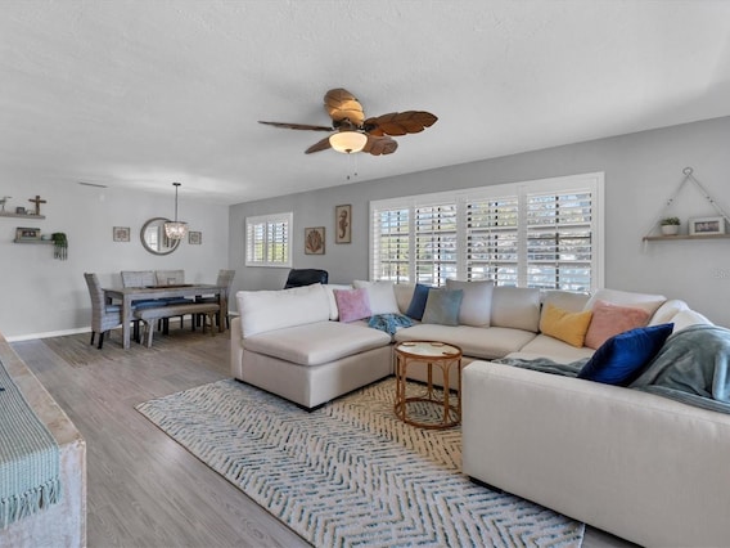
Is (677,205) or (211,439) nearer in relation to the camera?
(211,439)

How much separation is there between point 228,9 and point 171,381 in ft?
10.4

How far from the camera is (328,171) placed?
497 cm

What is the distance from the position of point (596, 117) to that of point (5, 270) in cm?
757

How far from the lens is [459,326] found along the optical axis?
3875mm

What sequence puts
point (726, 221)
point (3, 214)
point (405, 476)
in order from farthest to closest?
point (3, 214), point (726, 221), point (405, 476)

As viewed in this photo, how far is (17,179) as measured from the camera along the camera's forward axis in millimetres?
4867

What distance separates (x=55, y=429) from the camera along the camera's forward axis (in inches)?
44.8

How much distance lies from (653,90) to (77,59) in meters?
4.02

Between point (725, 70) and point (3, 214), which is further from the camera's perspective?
point (3, 214)

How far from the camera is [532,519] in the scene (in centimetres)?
171

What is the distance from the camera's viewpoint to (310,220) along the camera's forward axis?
247 inches

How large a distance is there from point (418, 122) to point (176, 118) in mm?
2185

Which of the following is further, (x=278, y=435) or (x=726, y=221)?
(x=726, y=221)

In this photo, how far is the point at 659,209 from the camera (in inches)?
136

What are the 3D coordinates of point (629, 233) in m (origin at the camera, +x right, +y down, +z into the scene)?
(2.63, -0.40, 3.62)

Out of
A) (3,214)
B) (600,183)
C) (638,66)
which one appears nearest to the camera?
(638,66)

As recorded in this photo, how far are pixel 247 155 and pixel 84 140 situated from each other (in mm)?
1669

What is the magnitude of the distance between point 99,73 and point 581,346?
4201mm

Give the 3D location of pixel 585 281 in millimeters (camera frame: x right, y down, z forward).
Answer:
(2358, 77, 3867)

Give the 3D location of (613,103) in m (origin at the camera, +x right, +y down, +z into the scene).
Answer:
(2.00, -1.37, 2.91)

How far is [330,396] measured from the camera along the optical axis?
115 inches

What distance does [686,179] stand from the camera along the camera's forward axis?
3342mm
